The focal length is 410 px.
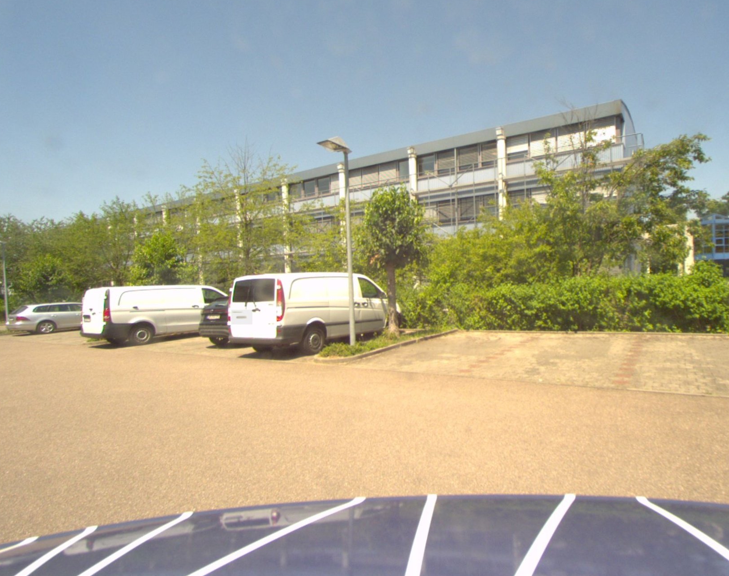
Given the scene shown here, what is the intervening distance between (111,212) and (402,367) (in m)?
34.2

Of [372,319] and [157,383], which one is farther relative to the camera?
[372,319]

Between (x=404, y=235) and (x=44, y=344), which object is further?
(x=44, y=344)

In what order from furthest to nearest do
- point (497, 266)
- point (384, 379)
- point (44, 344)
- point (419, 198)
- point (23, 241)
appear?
1. point (23, 241)
2. point (419, 198)
3. point (44, 344)
4. point (497, 266)
5. point (384, 379)

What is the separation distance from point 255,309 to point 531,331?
7022 millimetres

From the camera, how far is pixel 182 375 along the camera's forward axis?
9.19 meters

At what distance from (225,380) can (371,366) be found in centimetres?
275

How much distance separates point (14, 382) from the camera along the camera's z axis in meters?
10.1

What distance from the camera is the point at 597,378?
233 inches

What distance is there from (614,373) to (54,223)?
37.2 m

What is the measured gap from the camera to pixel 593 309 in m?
9.39

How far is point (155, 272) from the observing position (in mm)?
16670

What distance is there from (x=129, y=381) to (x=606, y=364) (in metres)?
9.31

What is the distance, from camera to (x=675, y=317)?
328 inches

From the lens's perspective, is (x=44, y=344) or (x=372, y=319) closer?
(x=372, y=319)

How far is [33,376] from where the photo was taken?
420 inches

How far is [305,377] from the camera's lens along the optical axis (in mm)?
7898

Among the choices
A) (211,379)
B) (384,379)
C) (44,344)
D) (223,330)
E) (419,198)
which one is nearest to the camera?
(384,379)

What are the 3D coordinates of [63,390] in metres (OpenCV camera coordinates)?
(-5.44, 1.92, 8.68)

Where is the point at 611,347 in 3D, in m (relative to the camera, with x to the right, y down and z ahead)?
(5.65, 1.34, 8.39)

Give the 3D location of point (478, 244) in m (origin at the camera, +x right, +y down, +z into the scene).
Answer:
(4.15, -1.56, 13.97)

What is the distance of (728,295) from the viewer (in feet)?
25.4

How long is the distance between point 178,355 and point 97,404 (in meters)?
4.88
